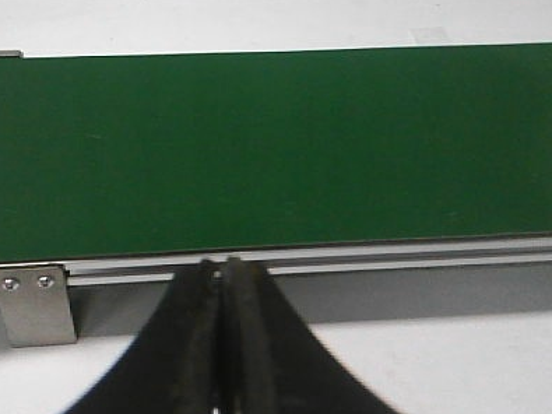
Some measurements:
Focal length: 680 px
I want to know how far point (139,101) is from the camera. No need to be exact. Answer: 15 in from the camera.
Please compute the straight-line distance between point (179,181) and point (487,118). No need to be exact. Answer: Roughly 7 in.
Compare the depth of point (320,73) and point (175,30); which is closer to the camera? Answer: It's point (320,73).
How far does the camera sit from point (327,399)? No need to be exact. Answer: Maybe 3 in.
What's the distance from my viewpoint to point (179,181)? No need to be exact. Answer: 14 in from the camera.
